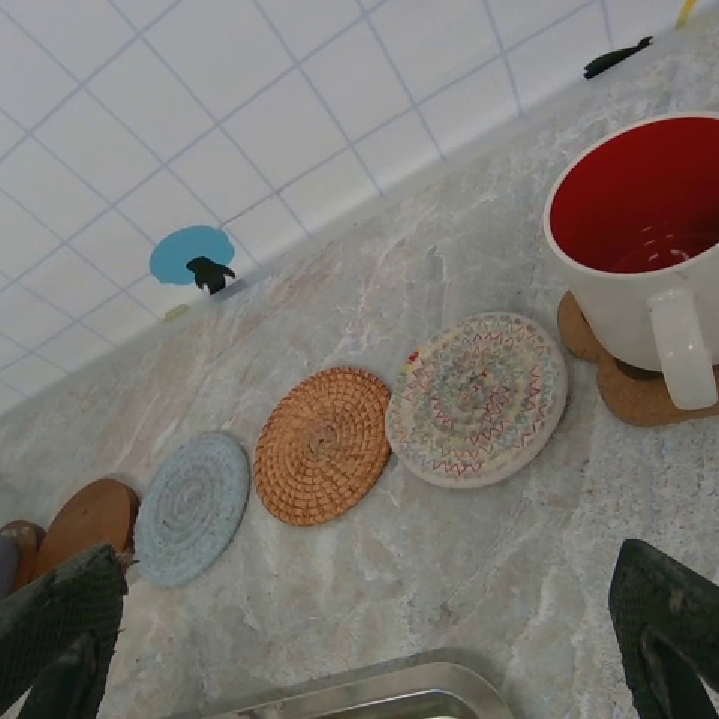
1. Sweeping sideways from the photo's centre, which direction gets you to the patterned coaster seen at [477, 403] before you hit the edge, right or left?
Right
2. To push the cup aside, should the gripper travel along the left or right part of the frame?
Right
